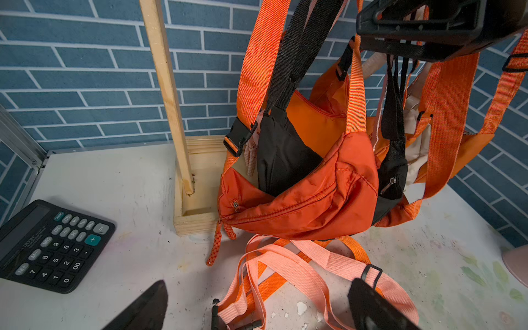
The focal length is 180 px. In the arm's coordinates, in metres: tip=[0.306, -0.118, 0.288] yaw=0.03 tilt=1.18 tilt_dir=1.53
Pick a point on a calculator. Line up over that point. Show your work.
Calculator: at (54, 241)
Going straight down, the gripper lands at: (229, 325)
Offset right in the picture: about -0.316 m
Offset up in the picture: about 0.108 m
Picture right, in the arm's axes = (cos(yaw), sin(yaw)) = (cos(0.03), sin(0.03)) = (1.000, 0.030)
Picture up, in the arm's axes = (-sin(yaw), cos(yaw)) = (-0.030, 1.000)
Move = offset right * picture right + offset up * picture up = -0.316 * (1.000, 0.030) + 0.108 * (-0.030, 1.000) = (-0.319, 0.099) m
New position = tip + move = (0.306, -0.118) + (-0.319, 0.099) = (-0.013, -0.019) m
Distance to move = sqrt((-0.319)^2 + 0.099^2) = 0.334 m
Lined up before the move (within 0.02 m)? 0.334 >= 0.02, so no
